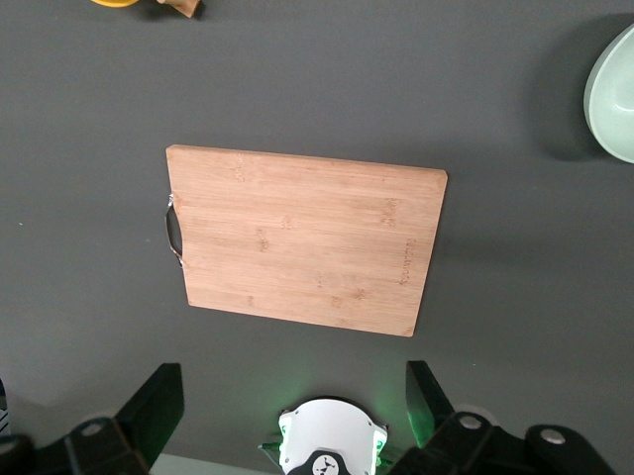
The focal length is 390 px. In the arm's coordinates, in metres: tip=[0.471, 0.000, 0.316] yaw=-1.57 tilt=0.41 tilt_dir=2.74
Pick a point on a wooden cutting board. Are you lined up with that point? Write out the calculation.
Wooden cutting board: pixel (309, 239)
Where the gripper would land: (355, 175)
Offset right in the image ≈ -0.056 m
Offset up in the image ≈ -0.086 m
Image right, in the arm's axes = (cos(yaw), sin(yaw)) = (cos(-1.57), sin(-1.57)) = (0.001, -1.000)
Image up, in the arm's axes = (-sin(yaw), cos(yaw)) = (1.000, 0.001)
Move = offset right · image right + offset up · image up = -0.056 · (0.001, -1.000) + (-0.086) · (1.000, 0.001) = (-0.086, 0.056) m
New position = tip + move = (0.471, 0.000) + (-0.086, 0.056) = (0.385, 0.056) m
Distance to move = √((-0.086)² + 0.056²) = 0.103 m
Lined up (within 0.02 m)? 0.103 ≥ 0.02, so no
